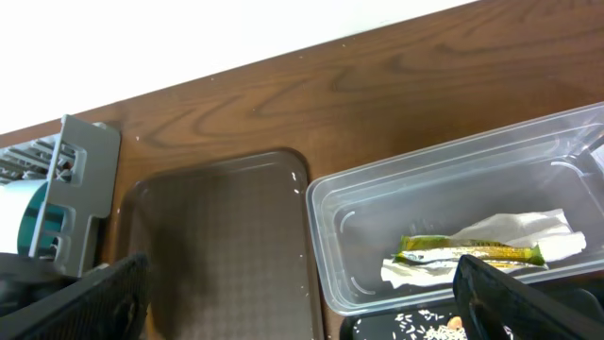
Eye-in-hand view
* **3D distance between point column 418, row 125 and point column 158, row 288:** 426 mm.
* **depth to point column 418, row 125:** 415 mm.
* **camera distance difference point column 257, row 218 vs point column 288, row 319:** 58 mm.
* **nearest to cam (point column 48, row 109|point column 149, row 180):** Point column 149, row 180.
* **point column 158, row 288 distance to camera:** 427 mm.
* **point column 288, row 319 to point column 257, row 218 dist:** 135 mm.
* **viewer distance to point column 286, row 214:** 417 mm.
